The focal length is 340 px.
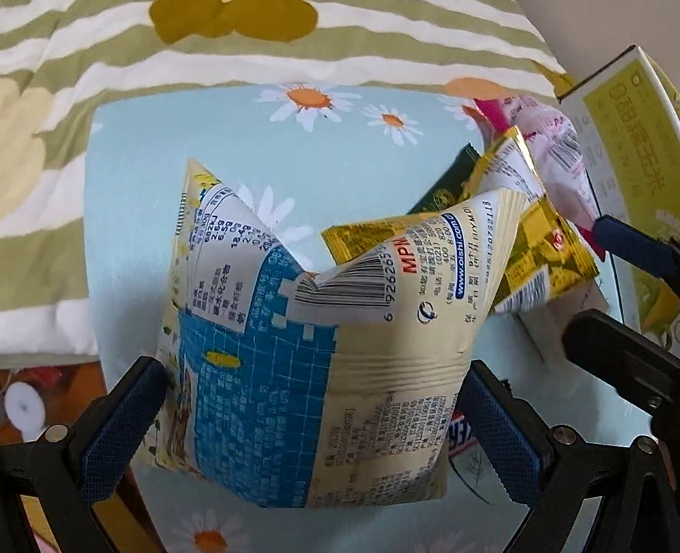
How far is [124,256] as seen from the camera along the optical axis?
0.400 feet

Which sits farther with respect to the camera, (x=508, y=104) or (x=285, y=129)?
(x=508, y=104)

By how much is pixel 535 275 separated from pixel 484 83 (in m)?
0.510

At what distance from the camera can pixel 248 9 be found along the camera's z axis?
1.230 ft

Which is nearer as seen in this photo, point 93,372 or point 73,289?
point 73,289

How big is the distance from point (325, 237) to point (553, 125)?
15.3 centimetres

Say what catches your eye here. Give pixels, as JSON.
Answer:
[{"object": "yellow-green box", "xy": [648, 172]}]

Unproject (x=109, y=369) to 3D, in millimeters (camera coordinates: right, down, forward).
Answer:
(-91, 39, 111)

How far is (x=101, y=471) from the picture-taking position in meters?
0.058

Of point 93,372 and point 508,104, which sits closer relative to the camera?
point 508,104

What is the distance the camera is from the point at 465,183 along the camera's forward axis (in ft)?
0.611

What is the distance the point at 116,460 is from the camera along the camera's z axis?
0.066 m

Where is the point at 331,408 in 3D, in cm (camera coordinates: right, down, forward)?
(-0.2, 2.9, 7.2)

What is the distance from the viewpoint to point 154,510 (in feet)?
0.348

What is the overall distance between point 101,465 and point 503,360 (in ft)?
0.644

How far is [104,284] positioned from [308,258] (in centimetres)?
8.9

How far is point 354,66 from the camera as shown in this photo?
0.417 metres

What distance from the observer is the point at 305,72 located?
389 mm
